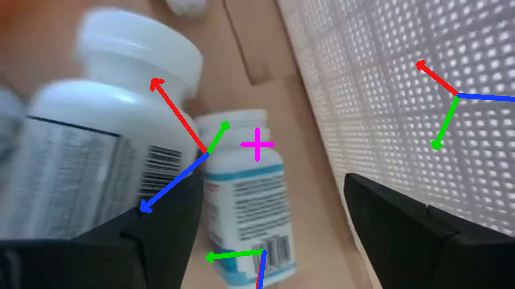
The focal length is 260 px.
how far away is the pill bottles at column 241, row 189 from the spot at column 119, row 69 6.7 cm
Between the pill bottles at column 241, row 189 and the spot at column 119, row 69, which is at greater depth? the pill bottles at column 241, row 189
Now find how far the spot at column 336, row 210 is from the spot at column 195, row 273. 10.9 cm
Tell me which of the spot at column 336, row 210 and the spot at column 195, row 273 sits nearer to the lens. the spot at column 195, row 273
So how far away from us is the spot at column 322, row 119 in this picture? 18.2 cm
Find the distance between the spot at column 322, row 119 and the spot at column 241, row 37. 7.8 cm
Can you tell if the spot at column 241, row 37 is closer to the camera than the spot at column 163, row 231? no
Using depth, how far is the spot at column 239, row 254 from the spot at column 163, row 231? 5.6 cm
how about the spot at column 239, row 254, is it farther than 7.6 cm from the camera yes
